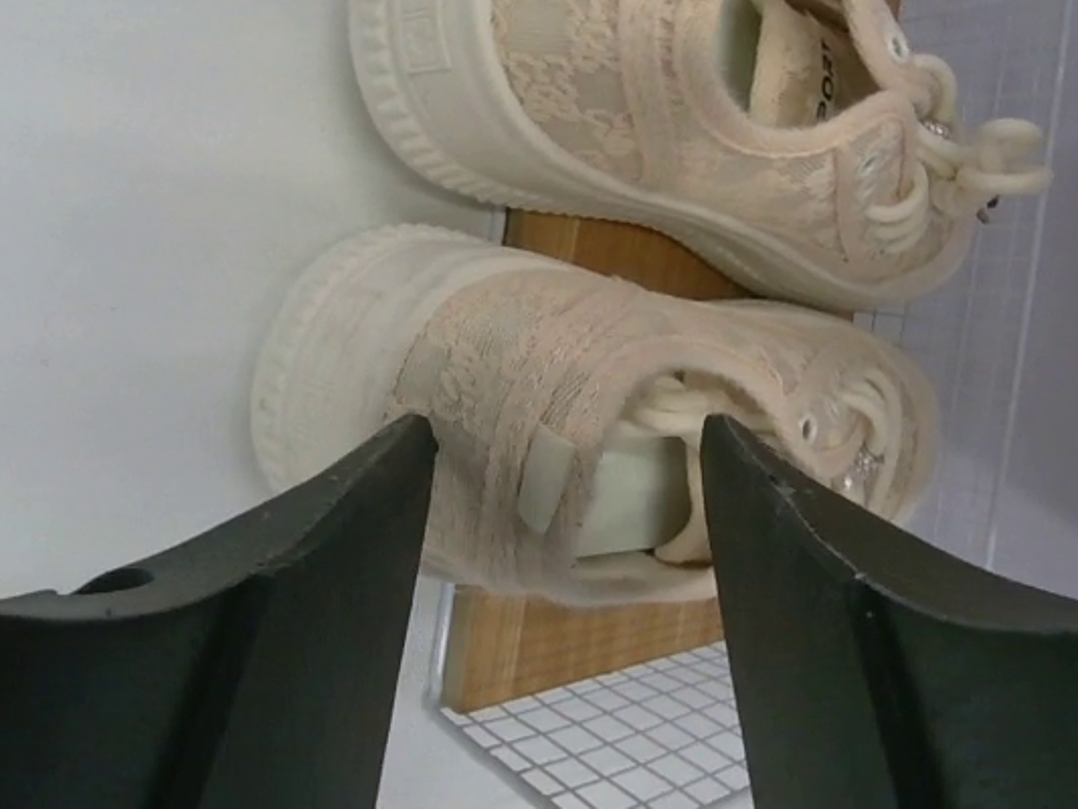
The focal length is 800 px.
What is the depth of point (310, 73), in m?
0.19
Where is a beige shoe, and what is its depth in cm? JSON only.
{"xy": [567, 383], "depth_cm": 13.7}
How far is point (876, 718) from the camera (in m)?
0.07
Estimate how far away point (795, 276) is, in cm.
25.2
